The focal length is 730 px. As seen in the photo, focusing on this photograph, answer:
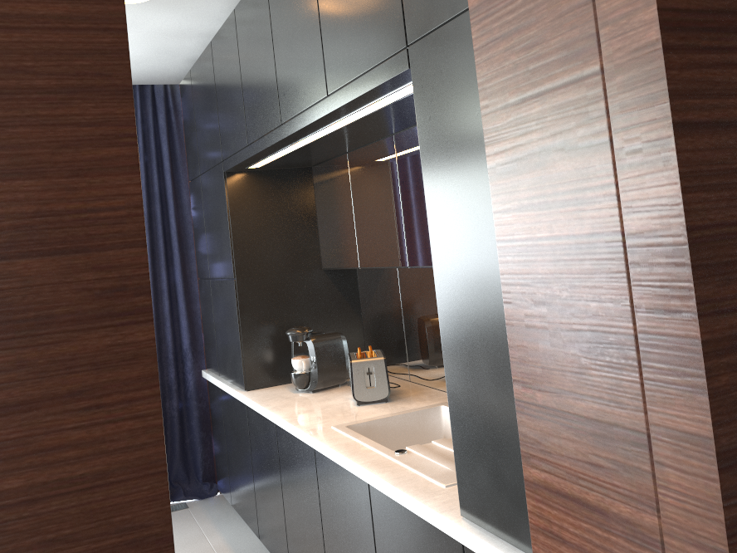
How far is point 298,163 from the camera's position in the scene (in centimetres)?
367

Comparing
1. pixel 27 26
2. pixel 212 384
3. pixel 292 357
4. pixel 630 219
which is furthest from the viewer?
pixel 212 384

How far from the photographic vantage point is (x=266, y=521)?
359cm

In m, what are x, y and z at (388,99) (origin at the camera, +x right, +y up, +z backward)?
(0.06, 0.53, -2.17)

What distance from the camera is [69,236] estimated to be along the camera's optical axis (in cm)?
63

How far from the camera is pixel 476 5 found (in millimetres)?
1265

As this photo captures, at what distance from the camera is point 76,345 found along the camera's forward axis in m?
0.64

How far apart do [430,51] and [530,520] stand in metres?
1.03

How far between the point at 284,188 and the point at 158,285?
123 cm

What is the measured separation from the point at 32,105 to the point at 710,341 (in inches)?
32.3

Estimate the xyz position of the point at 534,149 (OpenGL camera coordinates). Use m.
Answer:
(0.27, 0.21, -1.18)

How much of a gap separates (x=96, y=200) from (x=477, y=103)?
107 cm

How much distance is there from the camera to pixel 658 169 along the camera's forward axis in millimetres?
954

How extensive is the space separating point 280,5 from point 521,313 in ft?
5.92

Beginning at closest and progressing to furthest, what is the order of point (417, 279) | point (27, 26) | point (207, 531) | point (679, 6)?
point (27, 26) → point (679, 6) → point (417, 279) → point (207, 531)

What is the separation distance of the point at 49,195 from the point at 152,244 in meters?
3.99

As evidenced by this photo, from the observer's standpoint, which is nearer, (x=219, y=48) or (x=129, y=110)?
(x=129, y=110)

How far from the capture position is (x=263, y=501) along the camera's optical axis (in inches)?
142

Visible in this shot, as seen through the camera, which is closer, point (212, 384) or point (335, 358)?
point (335, 358)

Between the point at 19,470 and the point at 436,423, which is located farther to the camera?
the point at 436,423

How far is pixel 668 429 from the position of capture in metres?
1.01

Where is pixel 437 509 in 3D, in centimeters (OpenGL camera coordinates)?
(17, -58, -192)

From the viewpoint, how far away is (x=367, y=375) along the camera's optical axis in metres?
3.15
